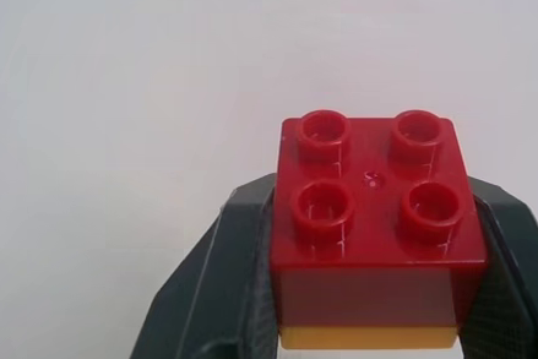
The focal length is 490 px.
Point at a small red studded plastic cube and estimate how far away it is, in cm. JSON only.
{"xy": [378, 245], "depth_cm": 7.1}
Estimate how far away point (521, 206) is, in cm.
7.6
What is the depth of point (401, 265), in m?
0.07
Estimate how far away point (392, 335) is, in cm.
8.0
